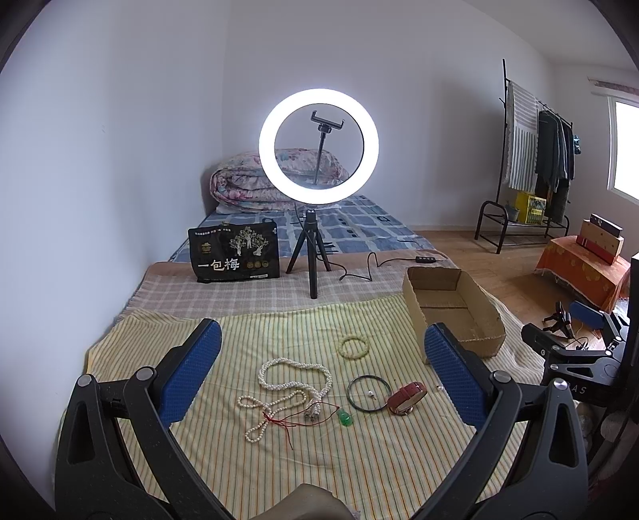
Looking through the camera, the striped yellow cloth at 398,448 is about 9.3 in away.
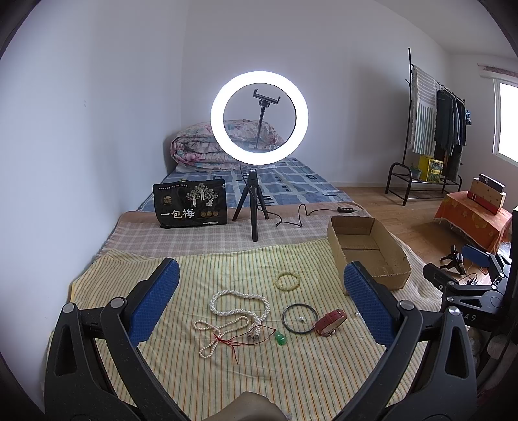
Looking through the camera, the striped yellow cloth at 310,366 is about 9.2 in away.
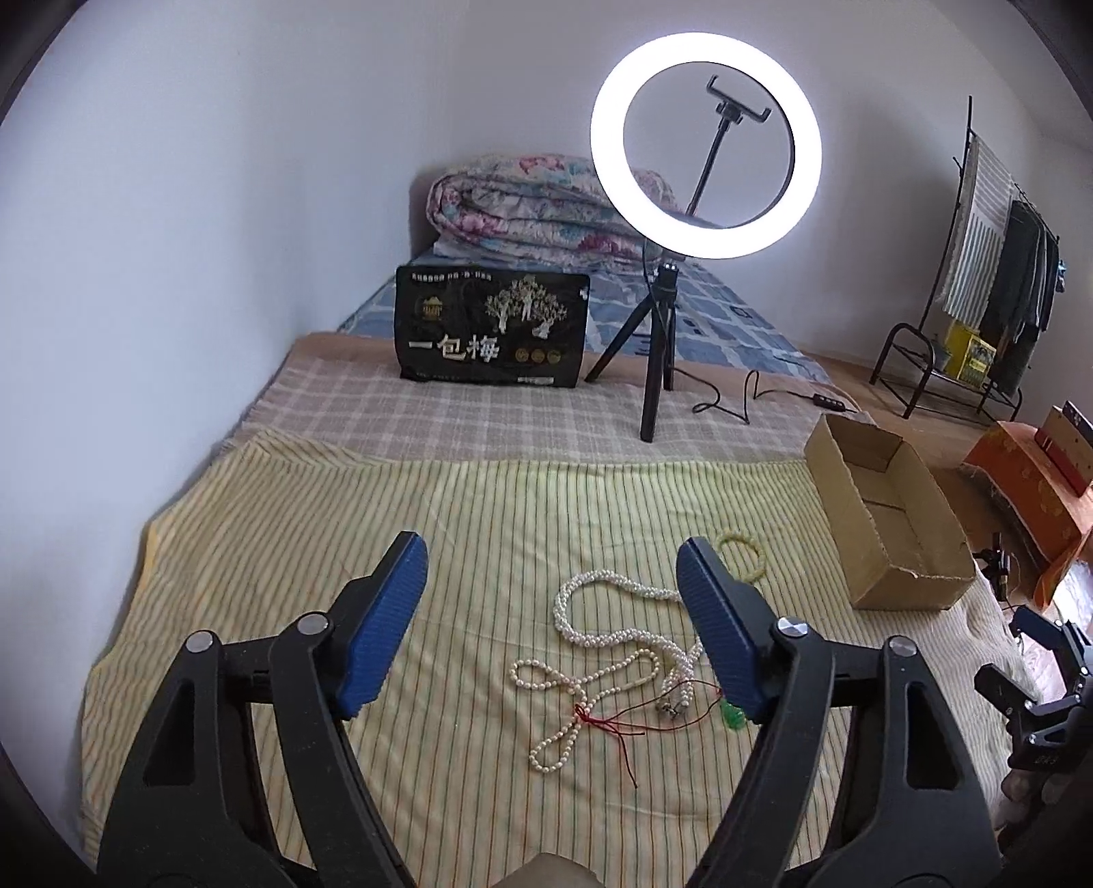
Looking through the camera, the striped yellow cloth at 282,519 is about 11.8 in away.
